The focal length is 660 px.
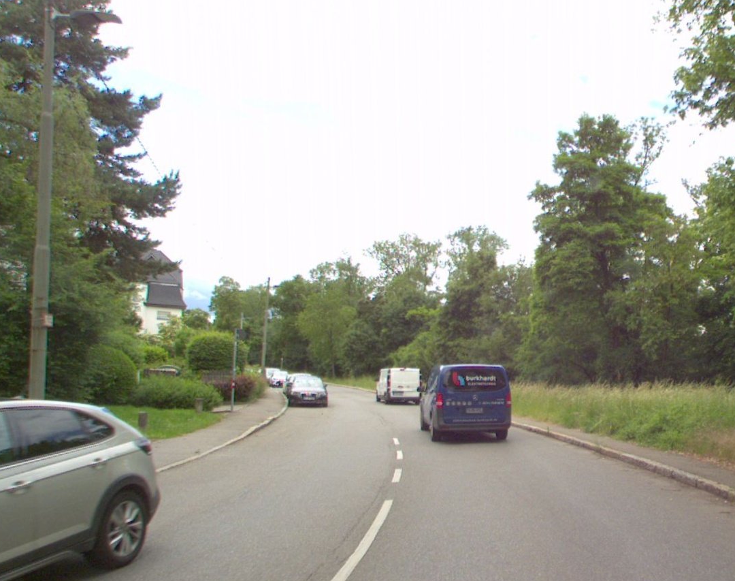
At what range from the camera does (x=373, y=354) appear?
8065 centimetres

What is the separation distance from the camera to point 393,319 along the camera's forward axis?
79233mm

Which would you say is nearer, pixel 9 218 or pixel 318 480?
pixel 318 480

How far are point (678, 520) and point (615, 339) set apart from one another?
82.8 feet

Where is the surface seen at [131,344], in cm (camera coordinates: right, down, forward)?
(-924, 245, 3153)

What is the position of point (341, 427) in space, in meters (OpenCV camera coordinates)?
(-0.65, 4.26, 21.55)

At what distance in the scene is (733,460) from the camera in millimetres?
9485

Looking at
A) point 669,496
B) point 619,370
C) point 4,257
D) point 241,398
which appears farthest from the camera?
point 241,398

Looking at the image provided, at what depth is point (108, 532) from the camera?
20.3 feet

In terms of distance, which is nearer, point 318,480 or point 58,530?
point 58,530

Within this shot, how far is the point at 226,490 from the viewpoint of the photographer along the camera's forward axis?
1039cm

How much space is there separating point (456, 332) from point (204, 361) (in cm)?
1739

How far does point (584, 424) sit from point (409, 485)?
350 inches

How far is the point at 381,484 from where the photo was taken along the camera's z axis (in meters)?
9.98

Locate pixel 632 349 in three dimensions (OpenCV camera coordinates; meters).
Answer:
(12.26, 2.56, 28.71)

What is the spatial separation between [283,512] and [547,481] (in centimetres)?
372

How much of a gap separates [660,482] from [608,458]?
116 inches

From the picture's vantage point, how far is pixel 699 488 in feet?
25.7

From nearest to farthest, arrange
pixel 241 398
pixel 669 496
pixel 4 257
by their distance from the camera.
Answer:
1. pixel 669 496
2. pixel 4 257
3. pixel 241 398

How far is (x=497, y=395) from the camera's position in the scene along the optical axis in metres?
14.9

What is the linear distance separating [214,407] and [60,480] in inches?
762

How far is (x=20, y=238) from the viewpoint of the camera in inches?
787

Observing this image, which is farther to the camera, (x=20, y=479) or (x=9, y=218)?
(x=9, y=218)
